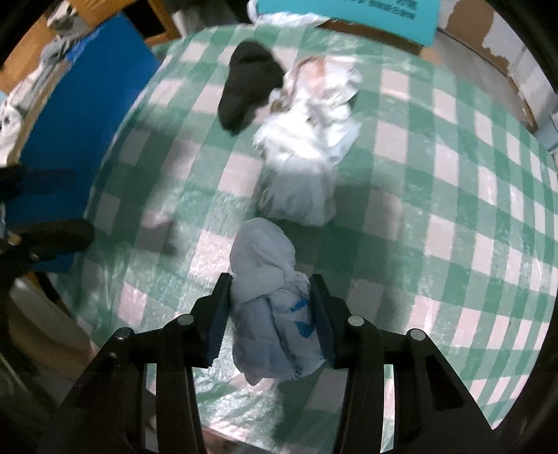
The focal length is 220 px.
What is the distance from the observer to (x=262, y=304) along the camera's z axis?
97 mm

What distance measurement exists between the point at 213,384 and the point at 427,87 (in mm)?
329

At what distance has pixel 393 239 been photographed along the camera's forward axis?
0.140m

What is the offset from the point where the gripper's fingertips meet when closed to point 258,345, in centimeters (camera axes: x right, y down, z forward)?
(-0.6, 1.9, -4.0)

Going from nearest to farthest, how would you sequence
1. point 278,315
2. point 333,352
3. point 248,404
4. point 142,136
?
point 333,352
point 278,315
point 248,404
point 142,136

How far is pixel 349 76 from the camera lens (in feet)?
0.420

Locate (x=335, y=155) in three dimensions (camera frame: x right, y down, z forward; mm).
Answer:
(47, -50, 144)

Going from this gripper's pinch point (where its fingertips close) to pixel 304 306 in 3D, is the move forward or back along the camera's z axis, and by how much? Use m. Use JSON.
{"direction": "back", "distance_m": 0.031}

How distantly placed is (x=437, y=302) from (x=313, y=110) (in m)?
0.171

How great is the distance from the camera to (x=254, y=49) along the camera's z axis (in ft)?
0.455

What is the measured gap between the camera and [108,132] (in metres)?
0.188

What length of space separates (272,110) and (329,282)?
0.442 ft

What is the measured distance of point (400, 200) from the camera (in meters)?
0.144

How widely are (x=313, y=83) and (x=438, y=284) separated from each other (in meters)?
0.180

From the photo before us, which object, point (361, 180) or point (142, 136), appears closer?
point (361, 180)

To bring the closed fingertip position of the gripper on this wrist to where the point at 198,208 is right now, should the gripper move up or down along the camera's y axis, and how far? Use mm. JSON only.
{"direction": "up", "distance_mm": 50}

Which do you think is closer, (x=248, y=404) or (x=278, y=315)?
(x=278, y=315)

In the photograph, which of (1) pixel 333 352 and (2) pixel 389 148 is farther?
(2) pixel 389 148

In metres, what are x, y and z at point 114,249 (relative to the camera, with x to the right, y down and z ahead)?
(-0.142, 0.022, 0.159)

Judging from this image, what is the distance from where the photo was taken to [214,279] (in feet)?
0.497

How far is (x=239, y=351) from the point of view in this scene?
9.3 cm

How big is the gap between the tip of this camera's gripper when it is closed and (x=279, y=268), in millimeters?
30

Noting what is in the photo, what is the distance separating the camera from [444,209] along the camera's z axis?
0.135 meters

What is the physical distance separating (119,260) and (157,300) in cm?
5.4

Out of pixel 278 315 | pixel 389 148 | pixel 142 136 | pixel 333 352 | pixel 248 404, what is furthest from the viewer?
pixel 142 136

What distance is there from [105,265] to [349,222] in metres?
0.214

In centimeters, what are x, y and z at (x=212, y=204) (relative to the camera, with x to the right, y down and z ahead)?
(-4.4, -1.6, 16.2)
